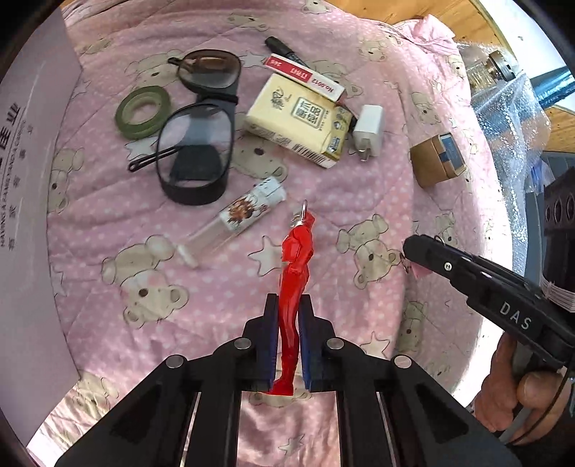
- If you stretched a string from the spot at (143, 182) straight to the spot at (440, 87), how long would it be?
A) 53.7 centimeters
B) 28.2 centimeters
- A
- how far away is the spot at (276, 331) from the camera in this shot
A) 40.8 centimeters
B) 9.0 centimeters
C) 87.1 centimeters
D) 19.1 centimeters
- B
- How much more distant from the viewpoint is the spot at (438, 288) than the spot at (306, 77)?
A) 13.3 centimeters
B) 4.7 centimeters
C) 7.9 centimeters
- C
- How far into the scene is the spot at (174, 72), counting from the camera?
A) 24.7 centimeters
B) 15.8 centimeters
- B
